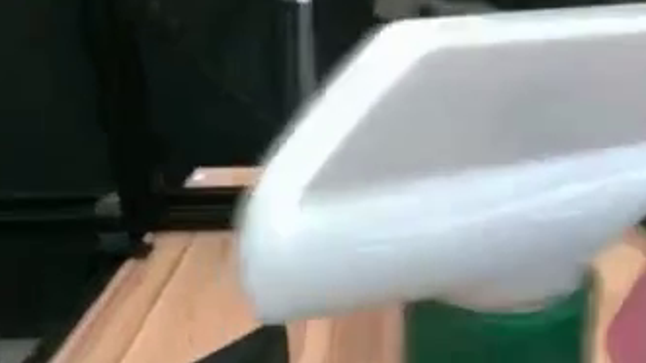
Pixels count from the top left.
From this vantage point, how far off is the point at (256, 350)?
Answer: about 93 millimetres
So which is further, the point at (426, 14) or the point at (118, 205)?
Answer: the point at (118, 205)
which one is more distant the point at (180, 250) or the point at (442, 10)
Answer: the point at (180, 250)
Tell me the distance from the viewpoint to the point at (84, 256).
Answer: about 692 millimetres
